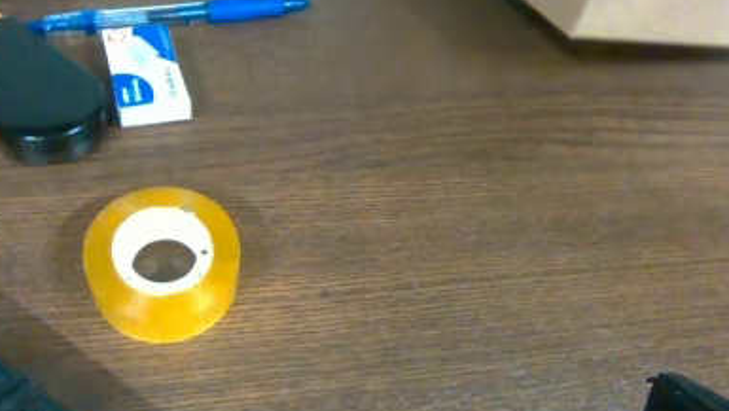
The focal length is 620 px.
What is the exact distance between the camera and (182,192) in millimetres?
234

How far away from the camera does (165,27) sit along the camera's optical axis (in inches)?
11.54

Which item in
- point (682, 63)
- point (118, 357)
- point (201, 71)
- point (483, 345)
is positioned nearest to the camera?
point (118, 357)

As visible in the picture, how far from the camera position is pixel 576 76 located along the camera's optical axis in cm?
35.1

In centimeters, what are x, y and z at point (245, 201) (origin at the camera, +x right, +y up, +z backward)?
(-5.1, 0.2, -25.9)

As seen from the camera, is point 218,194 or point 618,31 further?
point 618,31

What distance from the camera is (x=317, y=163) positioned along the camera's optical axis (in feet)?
0.91

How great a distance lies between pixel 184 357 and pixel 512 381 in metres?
0.12

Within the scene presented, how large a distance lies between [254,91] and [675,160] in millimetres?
220

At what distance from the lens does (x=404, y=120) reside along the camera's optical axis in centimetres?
30.5

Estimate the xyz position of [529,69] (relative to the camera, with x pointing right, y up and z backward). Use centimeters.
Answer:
(9.2, 7.7, -34.6)

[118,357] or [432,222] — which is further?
[432,222]

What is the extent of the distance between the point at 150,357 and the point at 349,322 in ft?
0.24

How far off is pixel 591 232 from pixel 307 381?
14.9 cm

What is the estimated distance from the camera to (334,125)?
0.29 metres

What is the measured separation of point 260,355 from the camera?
0.22 m

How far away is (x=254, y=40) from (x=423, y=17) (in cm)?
10.2

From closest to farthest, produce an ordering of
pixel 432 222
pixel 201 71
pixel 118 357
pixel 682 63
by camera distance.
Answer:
pixel 118 357 < pixel 432 222 < pixel 201 71 < pixel 682 63

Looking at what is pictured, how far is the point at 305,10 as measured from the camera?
1.122 feet

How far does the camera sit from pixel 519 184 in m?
0.29

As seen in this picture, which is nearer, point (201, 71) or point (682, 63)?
point (201, 71)

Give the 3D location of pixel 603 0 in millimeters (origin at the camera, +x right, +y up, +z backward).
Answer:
(112, 96, -288)

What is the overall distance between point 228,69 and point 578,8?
173mm
